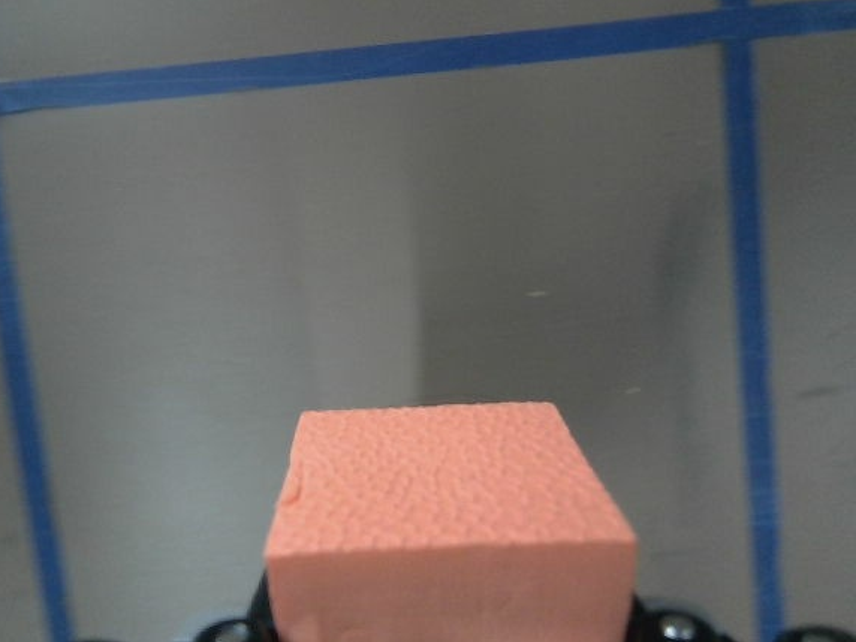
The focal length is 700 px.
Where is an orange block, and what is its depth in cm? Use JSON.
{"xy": [445, 537], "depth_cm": 11.4}
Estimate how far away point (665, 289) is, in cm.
22.3
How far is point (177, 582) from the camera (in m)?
0.240
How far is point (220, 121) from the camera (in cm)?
22.2
